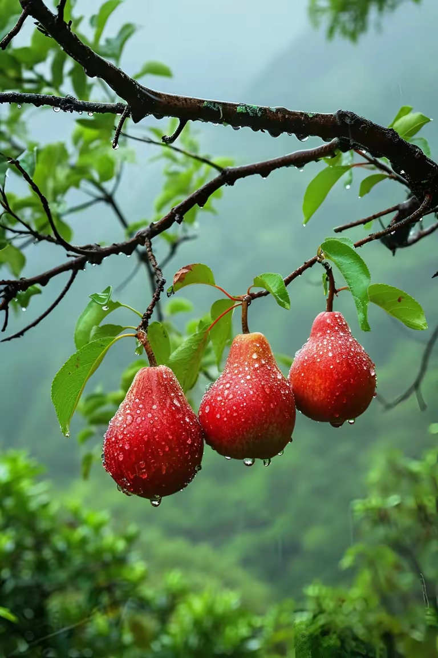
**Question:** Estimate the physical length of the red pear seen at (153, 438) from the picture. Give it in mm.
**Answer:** 90 mm

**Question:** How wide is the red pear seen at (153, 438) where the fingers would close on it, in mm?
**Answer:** 64 mm

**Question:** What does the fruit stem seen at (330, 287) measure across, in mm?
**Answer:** 5 mm

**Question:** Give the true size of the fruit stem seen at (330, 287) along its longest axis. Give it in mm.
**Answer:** 36 mm

